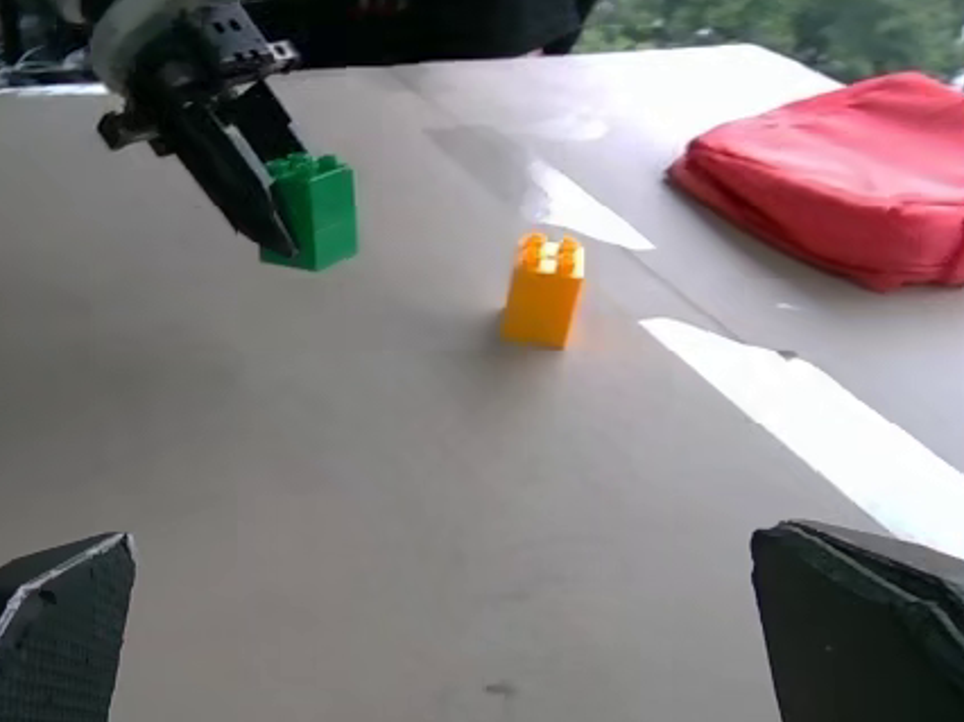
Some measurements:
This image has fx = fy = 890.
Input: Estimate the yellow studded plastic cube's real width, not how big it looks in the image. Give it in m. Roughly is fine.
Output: ~0.03 m
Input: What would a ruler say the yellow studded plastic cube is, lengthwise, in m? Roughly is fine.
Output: ~0.05 m
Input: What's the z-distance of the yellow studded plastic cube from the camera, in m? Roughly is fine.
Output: ~0.39 m
